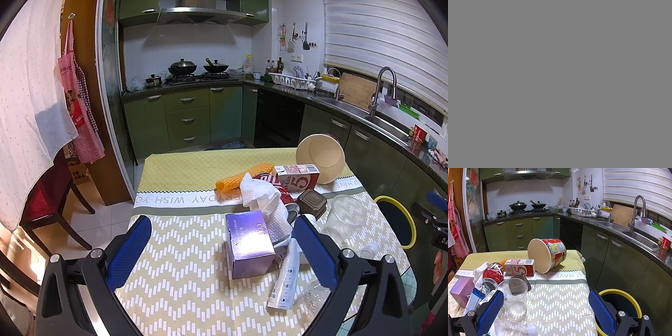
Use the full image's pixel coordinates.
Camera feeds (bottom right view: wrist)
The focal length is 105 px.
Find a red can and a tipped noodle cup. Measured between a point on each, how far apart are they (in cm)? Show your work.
Red can: at (493, 272), depth ≈ 32.1 cm
Tipped noodle cup: at (547, 255), depth ≈ 35.6 cm
Gap across the image ≈ 18.8 cm
Depth gap = 35.6 − 32.1 = 3.5 cm
Distance = √(gap across the image² + depth gap²) = √(18.8² + 3.5²) = 19.1 cm
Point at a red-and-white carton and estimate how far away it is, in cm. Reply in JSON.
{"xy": [519, 267], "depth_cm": 37.5}
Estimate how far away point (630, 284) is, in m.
0.582
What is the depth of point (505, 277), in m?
0.387
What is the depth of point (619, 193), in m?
0.917
